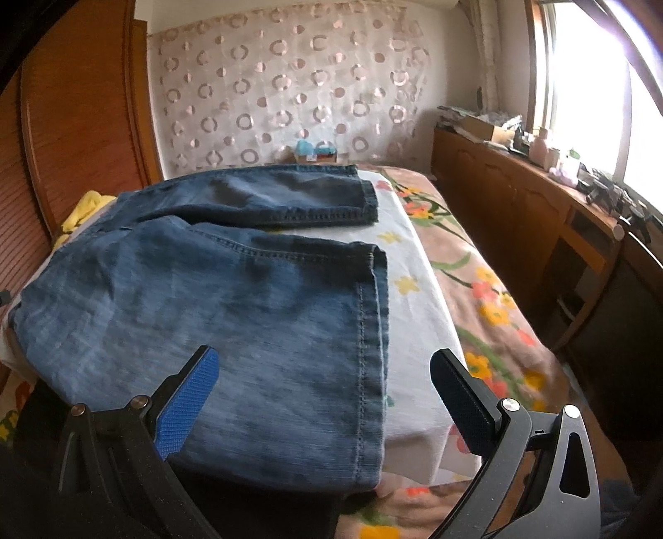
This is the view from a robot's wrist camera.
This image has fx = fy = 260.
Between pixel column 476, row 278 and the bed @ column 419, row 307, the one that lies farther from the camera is pixel column 476, row 278.
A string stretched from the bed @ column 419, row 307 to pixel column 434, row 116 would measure 219.6 cm.
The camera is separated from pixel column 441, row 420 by 12.6 cm.
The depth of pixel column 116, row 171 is 86.2 cm.
